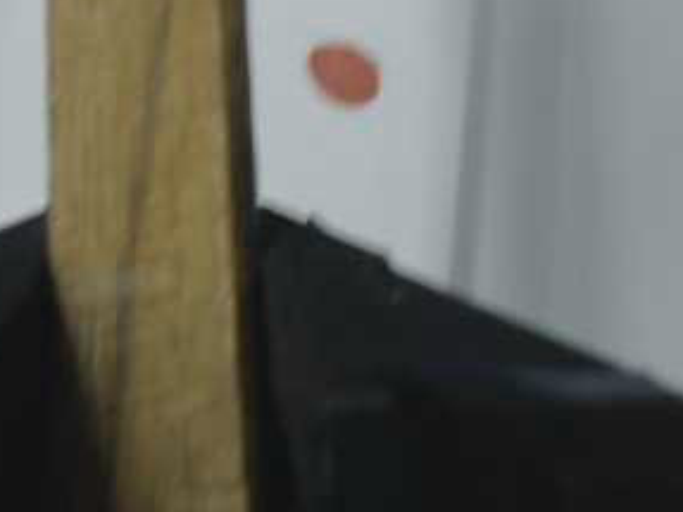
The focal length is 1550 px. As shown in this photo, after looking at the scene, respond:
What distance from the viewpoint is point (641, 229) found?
0.375m

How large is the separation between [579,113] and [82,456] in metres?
0.278

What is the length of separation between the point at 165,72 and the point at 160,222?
1.2 centimetres

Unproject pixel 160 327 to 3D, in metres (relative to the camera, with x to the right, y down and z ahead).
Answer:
(-0.014, 0.006, 0.119)

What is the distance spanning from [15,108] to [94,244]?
8.55 inches

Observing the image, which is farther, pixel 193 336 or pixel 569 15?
pixel 569 15

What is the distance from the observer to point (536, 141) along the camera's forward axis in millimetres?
375

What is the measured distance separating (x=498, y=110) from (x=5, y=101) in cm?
11.9

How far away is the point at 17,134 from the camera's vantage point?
327 mm

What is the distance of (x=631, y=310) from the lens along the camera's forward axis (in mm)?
367

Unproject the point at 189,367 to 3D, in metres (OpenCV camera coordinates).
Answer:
(-0.012, 0.009, 0.118)

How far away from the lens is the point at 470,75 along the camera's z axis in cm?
36.8

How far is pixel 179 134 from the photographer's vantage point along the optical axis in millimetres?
119

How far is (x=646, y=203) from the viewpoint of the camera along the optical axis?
1.242ft

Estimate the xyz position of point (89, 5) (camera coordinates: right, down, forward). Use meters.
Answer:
(-0.020, -0.020, 0.122)

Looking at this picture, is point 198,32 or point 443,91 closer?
point 198,32

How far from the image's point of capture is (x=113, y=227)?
12.0cm

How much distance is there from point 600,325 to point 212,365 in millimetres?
255

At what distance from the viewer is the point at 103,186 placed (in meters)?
0.120

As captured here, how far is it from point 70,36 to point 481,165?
25.1 centimetres

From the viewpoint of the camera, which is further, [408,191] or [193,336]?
[408,191]
